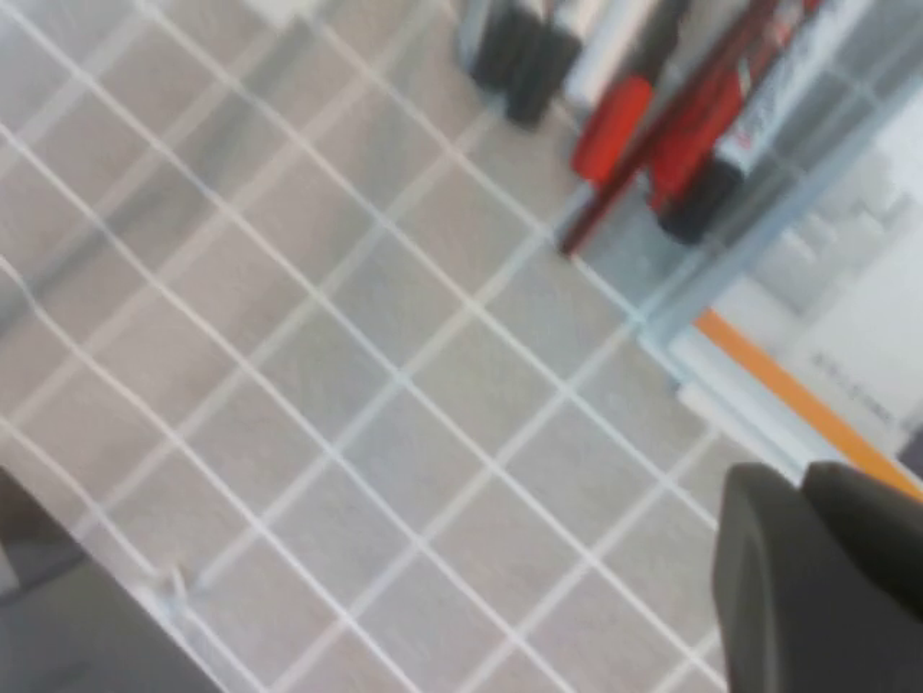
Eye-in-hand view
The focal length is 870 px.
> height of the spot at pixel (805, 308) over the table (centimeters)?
Its height is 3.7 centimeters.
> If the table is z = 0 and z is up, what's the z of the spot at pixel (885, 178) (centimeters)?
Its height is 3.8 centimeters.
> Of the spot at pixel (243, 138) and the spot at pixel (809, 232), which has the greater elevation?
The spot at pixel (809, 232) is higher.
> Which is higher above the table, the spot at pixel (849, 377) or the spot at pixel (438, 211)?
The spot at pixel (849, 377) is higher.
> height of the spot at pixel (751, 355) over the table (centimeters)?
Its height is 3.7 centimeters.
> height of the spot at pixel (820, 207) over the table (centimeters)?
Its height is 3.7 centimeters.
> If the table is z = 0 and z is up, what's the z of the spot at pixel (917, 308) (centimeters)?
It's 3.8 centimeters up.
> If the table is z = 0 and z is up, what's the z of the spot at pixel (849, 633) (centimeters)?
It's 23.7 centimeters up.
